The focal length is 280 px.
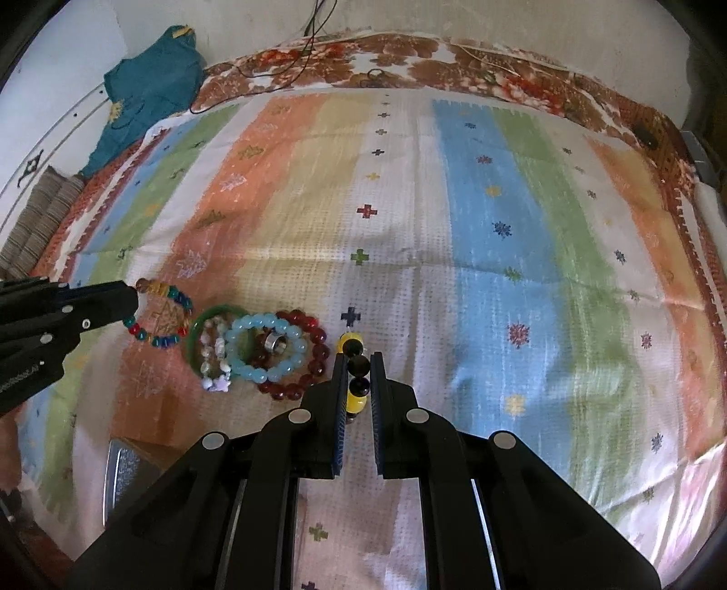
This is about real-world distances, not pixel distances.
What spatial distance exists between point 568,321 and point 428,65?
0.62 m

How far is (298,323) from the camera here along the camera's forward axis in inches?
8.84

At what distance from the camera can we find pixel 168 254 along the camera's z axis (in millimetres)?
274

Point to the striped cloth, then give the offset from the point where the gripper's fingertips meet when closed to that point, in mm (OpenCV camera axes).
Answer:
(477, 204), offset (124, -138, 146)

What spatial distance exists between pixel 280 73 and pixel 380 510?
831 millimetres

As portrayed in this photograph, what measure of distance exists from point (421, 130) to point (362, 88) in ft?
0.71

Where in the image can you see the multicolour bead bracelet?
(159, 312)

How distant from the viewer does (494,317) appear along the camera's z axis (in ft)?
0.70

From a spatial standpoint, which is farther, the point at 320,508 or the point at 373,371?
the point at 320,508

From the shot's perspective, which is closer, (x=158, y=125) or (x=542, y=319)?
(x=542, y=319)

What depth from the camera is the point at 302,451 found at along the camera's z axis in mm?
69

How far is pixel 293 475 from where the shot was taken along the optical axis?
0.06m

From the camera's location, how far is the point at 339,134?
356 millimetres

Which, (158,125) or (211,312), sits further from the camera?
(158,125)

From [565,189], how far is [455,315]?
0.28 m

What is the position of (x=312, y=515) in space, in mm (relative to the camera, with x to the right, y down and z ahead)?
(-36, 158, 154)

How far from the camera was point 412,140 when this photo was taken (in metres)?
0.34

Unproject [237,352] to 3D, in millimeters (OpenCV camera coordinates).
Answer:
(-104, 46, 212)

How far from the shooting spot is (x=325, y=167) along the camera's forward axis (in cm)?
31.8
